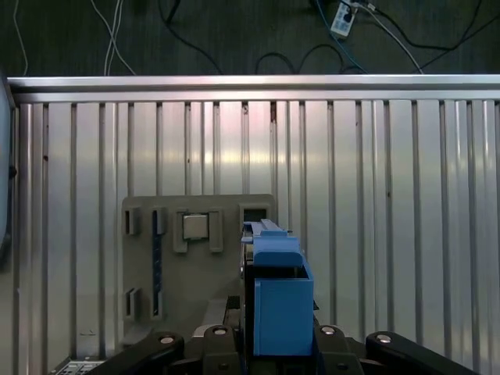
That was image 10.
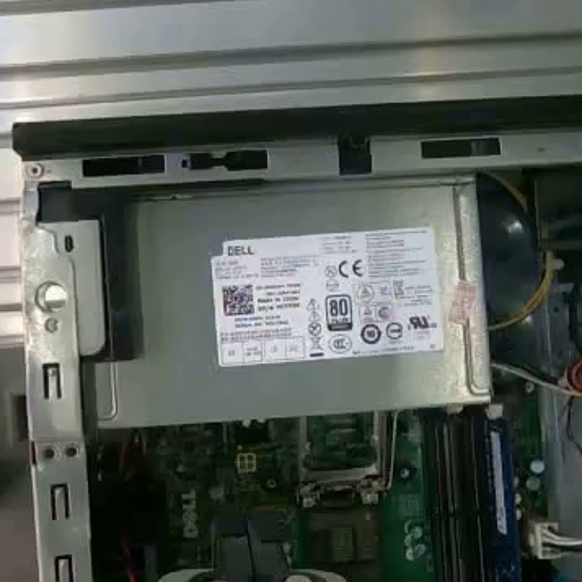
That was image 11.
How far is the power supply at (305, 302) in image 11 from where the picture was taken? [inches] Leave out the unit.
8.7
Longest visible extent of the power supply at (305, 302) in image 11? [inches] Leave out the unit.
4.7
